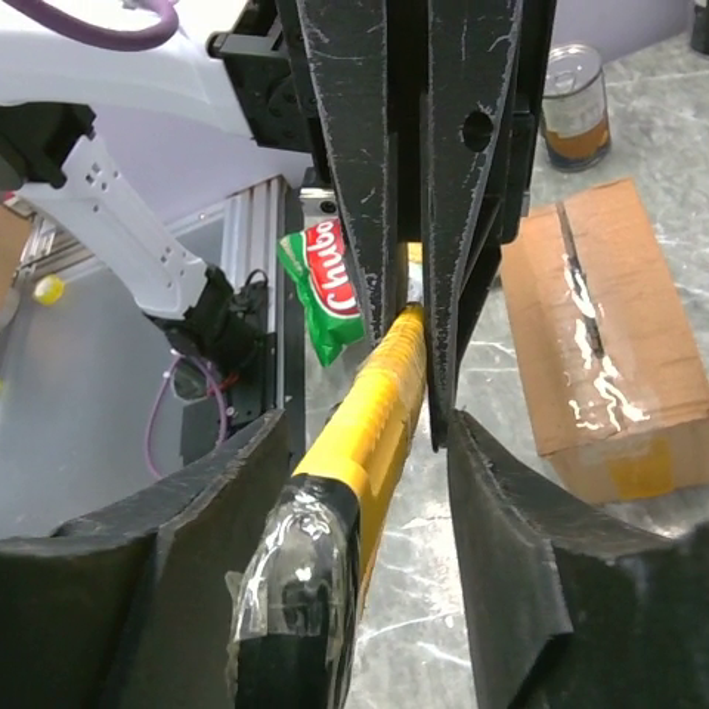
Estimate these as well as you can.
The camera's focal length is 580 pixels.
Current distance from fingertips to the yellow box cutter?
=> around 0.090 m
